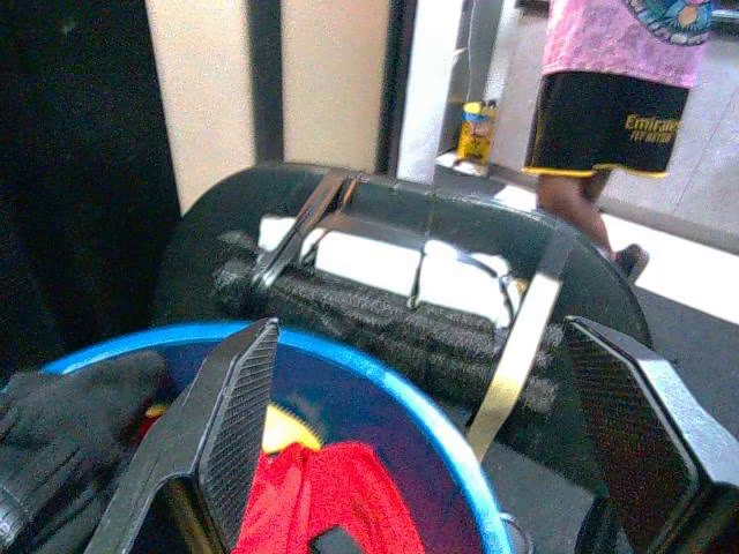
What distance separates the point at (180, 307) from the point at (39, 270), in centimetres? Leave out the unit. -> 11
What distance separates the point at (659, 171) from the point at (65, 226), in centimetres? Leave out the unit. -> 109
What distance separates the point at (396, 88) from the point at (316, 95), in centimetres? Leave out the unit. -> 21
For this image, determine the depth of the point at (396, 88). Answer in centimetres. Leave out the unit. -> 98
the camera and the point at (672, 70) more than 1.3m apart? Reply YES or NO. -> NO
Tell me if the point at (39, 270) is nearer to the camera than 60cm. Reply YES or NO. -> YES
